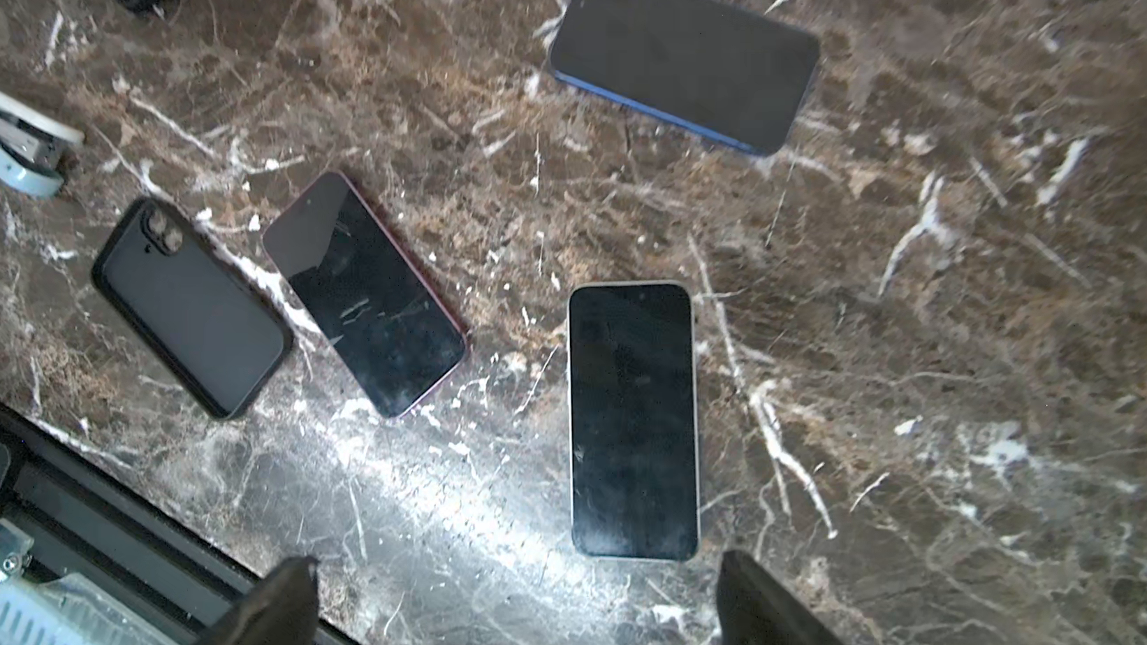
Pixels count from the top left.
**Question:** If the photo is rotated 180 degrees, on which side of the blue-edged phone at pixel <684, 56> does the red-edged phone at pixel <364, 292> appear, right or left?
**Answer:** Right.

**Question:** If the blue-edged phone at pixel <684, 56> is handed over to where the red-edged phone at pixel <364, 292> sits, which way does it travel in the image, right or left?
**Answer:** Left.

